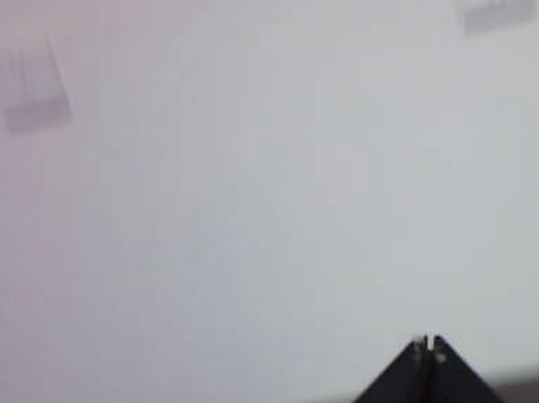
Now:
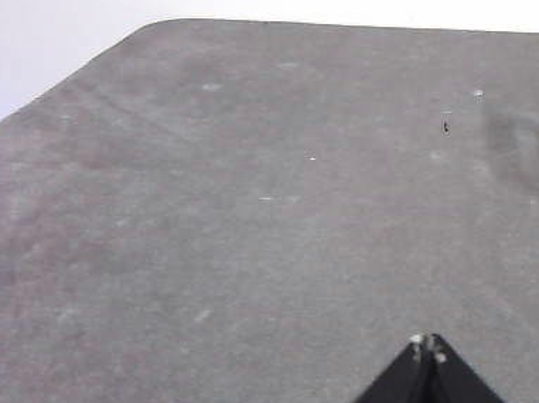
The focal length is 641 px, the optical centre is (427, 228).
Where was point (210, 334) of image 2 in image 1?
out of view
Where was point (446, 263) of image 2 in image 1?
out of view
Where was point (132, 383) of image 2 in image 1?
out of view
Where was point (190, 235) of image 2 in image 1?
out of view
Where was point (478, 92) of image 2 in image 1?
out of view
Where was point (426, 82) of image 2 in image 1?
out of view
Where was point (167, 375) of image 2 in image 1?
out of view
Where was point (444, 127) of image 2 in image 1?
out of view
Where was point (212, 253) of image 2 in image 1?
out of view
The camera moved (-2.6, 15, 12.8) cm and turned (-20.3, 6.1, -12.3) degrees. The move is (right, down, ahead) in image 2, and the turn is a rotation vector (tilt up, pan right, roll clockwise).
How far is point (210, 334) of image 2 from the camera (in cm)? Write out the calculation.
Match in image 1: out of view, so can't triangulate
Depth by eye ≈ 30.3 cm
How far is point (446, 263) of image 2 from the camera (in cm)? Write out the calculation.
Match in image 1: out of view, so can't triangulate
Depth by eye ≈ 35.5 cm
